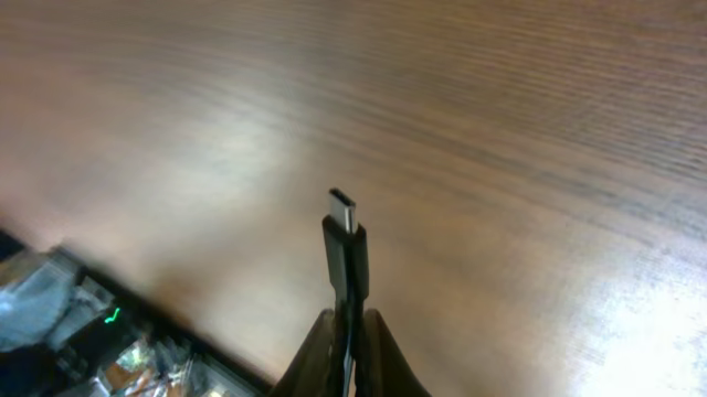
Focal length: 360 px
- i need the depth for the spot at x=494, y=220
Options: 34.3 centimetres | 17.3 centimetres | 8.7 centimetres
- 17.3 centimetres
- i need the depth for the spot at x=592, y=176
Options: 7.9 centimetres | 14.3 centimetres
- 14.3 centimetres
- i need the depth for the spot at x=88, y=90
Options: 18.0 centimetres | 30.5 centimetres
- 30.5 centimetres
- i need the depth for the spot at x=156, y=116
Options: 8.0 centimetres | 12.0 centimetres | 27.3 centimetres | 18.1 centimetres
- 27.3 centimetres
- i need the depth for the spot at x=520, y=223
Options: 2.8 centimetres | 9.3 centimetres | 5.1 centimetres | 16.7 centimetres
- 16.7 centimetres
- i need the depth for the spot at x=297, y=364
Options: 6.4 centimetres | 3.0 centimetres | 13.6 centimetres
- 6.4 centimetres
